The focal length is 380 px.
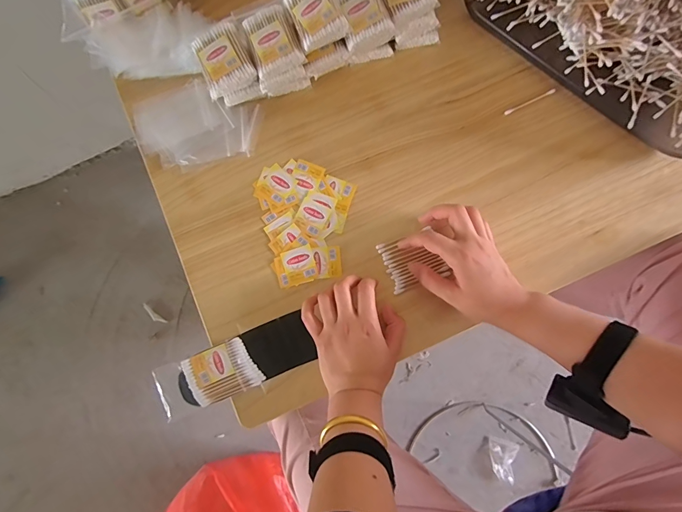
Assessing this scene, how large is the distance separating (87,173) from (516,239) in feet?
3.624

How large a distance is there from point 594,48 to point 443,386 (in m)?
0.736

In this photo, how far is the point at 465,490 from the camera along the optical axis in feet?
2.856

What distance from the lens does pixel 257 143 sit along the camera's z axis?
1.632 feet

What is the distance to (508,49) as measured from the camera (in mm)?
506

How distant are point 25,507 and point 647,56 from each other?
1.475m

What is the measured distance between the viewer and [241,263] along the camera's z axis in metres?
0.478

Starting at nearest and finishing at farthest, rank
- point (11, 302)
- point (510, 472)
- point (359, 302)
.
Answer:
point (359, 302) < point (510, 472) < point (11, 302)

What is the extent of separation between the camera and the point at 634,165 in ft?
1.558

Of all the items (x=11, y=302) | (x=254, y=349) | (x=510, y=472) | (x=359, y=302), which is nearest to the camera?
(x=359, y=302)

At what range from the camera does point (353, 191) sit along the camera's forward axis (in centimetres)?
48.5

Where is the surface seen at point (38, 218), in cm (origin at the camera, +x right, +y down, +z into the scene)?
(-81.6, -10.0, 101.4)

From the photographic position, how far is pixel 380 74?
508 millimetres

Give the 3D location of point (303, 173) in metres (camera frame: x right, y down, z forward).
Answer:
(-0.048, -0.107, 0.490)

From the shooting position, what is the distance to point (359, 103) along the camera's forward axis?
1.665 ft

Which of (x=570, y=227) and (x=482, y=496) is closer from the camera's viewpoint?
(x=570, y=227)

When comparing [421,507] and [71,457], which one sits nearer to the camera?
[421,507]

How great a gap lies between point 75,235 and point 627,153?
1201 millimetres

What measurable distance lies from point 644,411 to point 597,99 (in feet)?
1.222

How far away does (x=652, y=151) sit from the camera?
470 mm

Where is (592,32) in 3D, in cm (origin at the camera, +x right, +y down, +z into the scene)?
(31.1, -27.6, 46.6)

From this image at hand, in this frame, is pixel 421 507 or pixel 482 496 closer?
pixel 421 507

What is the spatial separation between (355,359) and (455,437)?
633 millimetres
